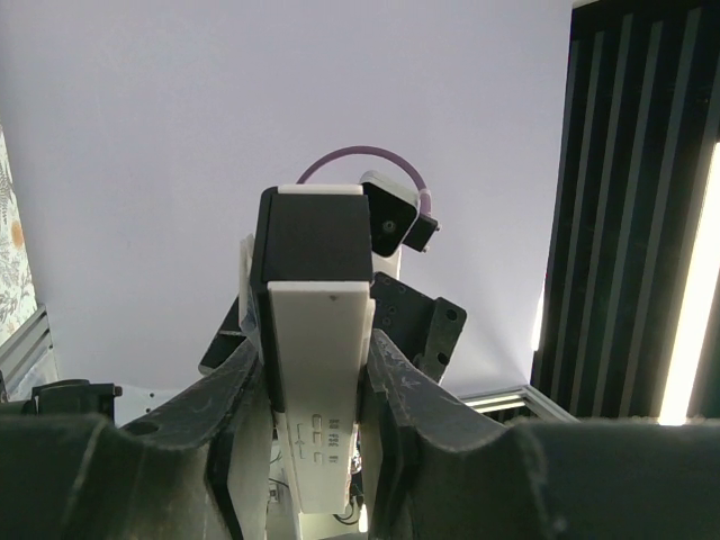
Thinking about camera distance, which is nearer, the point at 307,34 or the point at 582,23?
the point at 307,34

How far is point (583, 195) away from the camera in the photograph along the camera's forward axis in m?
2.475

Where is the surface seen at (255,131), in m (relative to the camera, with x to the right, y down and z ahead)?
(-0.172, -0.228, 0.786)

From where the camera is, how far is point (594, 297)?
2.446 m

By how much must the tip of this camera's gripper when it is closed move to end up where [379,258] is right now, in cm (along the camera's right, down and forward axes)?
(2.4, -2.8, 17.1)

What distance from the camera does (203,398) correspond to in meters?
0.084

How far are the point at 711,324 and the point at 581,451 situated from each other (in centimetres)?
243.9

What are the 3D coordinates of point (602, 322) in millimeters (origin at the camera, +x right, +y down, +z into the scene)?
(1182, 257, 2432)

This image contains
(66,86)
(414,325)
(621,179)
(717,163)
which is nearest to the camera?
(414,325)

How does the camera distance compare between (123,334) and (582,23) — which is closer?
(123,334)

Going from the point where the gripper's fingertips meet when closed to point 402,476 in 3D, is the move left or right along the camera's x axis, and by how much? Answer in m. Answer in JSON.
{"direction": "right", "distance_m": 0.017}

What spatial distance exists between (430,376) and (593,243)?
2459 millimetres

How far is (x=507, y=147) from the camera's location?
91.6 cm

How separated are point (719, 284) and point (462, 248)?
1.608 metres

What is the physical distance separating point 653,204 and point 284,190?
256.2 centimetres

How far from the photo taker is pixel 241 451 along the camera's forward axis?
7.1 cm

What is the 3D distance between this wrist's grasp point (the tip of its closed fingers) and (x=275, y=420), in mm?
32

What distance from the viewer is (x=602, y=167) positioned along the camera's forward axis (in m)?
2.361

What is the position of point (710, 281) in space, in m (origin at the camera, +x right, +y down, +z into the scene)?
(1.411, 0.049, 2.026)

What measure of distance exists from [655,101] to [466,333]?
5.968ft

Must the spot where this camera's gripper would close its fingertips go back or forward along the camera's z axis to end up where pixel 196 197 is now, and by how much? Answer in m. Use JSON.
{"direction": "forward", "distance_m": 0.635}

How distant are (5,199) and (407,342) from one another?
0.651m

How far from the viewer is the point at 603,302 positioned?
7.902 feet

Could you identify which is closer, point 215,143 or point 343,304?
point 343,304

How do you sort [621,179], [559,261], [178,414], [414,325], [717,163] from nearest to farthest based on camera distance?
[178,414] < [414,325] < [717,163] < [621,179] < [559,261]

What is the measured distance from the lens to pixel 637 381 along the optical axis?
93.31 inches

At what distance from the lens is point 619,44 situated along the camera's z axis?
2.262m
